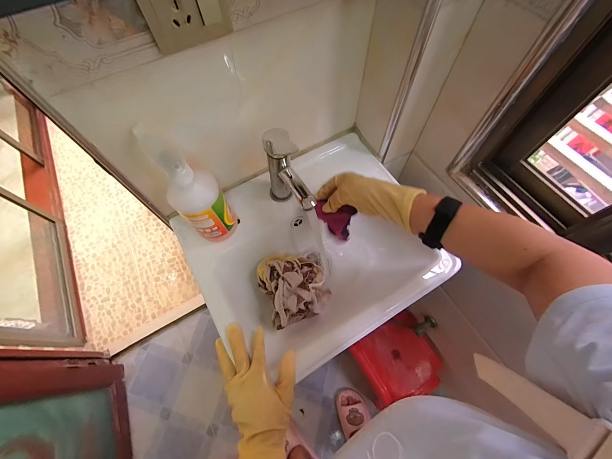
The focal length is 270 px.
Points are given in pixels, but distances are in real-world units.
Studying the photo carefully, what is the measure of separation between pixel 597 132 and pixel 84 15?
97.5cm

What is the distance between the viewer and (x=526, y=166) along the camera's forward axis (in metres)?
0.505

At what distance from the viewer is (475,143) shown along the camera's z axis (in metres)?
0.483

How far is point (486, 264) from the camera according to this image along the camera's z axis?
12.73 inches

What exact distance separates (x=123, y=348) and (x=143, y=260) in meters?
0.482

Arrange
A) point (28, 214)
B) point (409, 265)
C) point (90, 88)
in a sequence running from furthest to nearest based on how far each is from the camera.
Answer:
point (28, 214), point (409, 265), point (90, 88)

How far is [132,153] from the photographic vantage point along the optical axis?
1.203ft

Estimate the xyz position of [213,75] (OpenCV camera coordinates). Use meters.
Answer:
(-0.122, -0.203, 0.349)

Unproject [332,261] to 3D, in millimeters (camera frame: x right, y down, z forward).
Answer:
(60, 72, 600)

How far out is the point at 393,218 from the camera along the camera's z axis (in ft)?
1.317

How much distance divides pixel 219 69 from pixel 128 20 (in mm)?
103

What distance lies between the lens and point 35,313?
1410 millimetres

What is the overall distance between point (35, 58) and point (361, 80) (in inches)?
17.96

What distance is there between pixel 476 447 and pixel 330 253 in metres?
0.443

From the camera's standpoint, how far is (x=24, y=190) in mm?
1807

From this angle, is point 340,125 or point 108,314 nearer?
point 340,125

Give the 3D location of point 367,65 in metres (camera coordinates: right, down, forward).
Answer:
(0.109, -0.290, 0.469)

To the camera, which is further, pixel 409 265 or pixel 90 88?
pixel 409 265

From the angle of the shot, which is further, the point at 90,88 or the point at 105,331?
the point at 105,331

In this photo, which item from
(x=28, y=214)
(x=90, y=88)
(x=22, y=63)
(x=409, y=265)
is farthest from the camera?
(x=28, y=214)

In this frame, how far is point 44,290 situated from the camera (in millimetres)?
1480

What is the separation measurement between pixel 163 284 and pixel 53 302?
1.847ft

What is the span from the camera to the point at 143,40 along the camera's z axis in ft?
0.921
